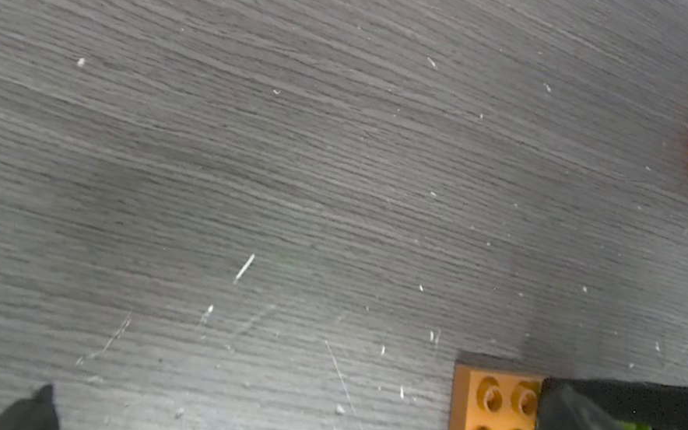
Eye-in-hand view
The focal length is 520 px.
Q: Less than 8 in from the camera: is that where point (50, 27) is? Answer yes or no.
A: Yes.
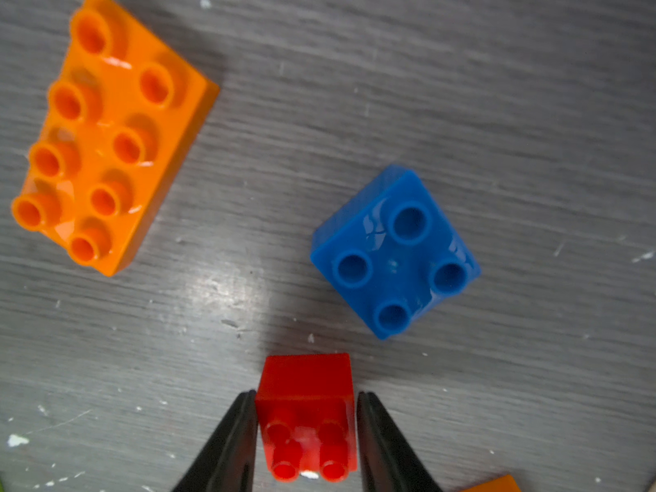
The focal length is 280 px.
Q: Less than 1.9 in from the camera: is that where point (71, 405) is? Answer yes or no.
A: No.
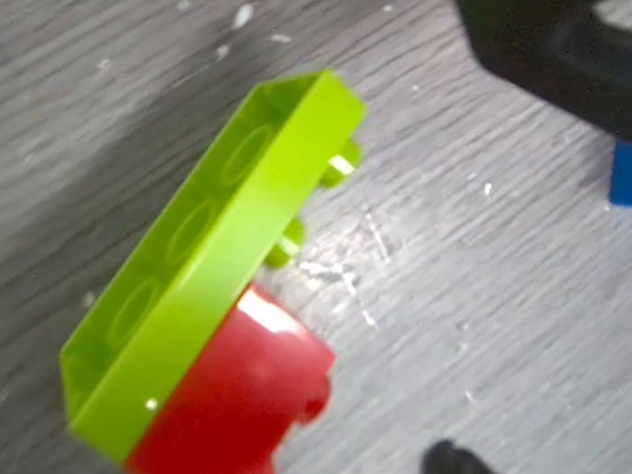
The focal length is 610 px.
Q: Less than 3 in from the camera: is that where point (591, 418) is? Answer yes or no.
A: No.
